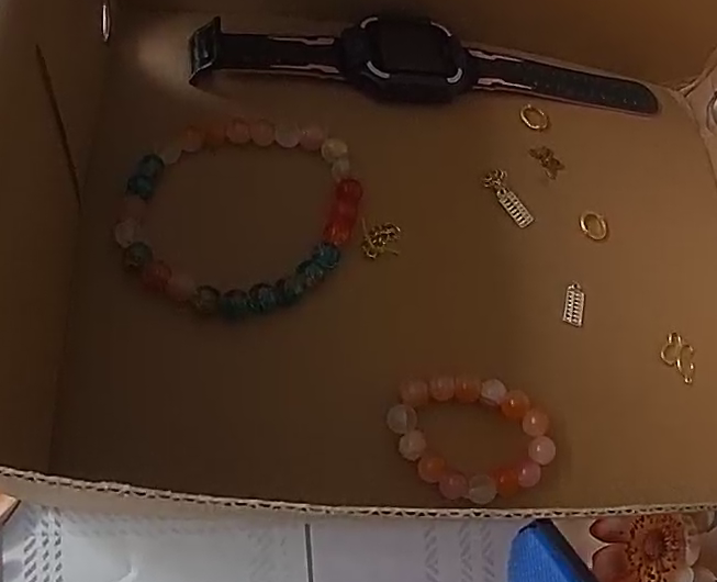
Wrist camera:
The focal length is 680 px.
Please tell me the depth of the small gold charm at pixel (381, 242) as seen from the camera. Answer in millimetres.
249 mm.
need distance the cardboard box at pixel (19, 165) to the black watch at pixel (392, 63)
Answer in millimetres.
165 mm.
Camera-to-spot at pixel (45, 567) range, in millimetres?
181 mm.
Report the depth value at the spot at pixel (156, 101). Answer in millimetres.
251 mm.
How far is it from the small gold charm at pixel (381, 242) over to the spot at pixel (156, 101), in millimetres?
104 mm.
